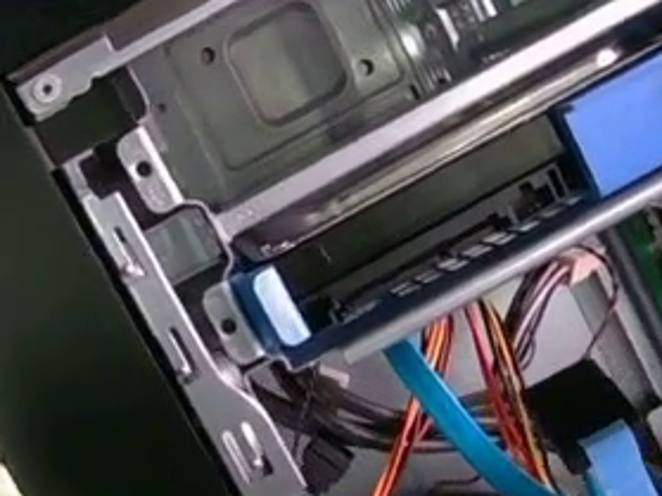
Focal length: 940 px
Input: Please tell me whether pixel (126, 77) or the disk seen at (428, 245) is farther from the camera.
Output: disk seen at (428, 245)
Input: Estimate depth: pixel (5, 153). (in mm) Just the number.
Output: 164
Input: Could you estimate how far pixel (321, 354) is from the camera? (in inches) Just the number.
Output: 8.1
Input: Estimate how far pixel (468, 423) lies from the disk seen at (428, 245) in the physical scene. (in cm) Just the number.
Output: 6.5
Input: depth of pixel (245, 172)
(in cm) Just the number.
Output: 33.9
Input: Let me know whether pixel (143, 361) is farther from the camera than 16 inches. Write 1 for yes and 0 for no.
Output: 0
